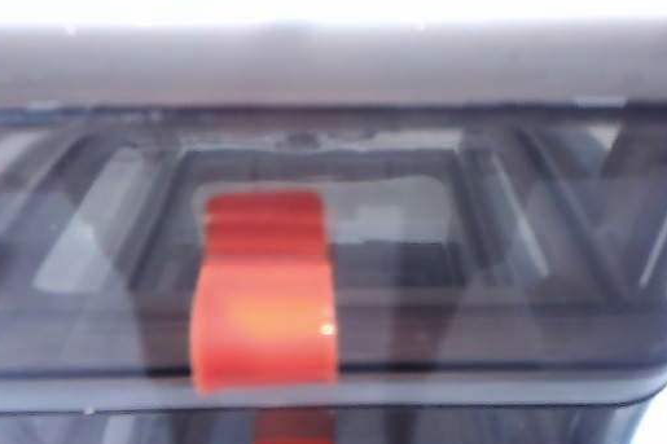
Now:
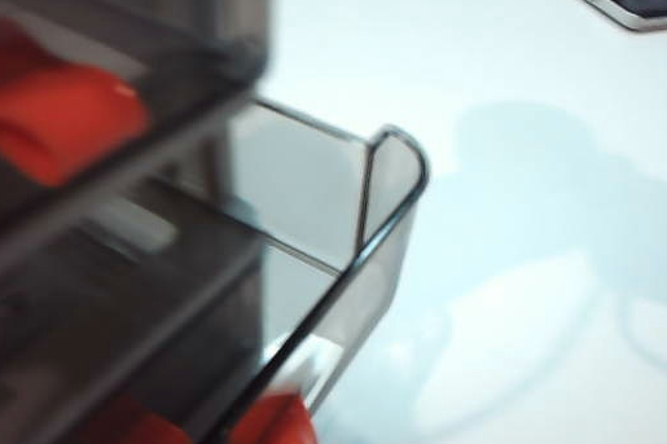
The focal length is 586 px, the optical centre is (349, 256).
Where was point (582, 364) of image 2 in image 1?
out of view
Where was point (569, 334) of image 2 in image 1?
out of view
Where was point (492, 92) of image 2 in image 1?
out of view
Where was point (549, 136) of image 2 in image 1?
out of view
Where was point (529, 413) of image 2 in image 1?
out of view
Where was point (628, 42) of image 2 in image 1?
out of view
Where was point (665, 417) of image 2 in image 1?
out of view
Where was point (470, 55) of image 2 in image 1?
out of view
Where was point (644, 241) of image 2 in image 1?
out of view
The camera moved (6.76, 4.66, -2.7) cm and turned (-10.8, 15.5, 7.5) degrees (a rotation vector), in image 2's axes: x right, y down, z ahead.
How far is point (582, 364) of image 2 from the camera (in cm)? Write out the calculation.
In image 1: out of view, so can't triangulate
Estimated depth ~ 19.9 cm
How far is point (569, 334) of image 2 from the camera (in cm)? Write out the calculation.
In image 1: out of view, so can't triangulate
Estimated depth ~ 20.7 cm
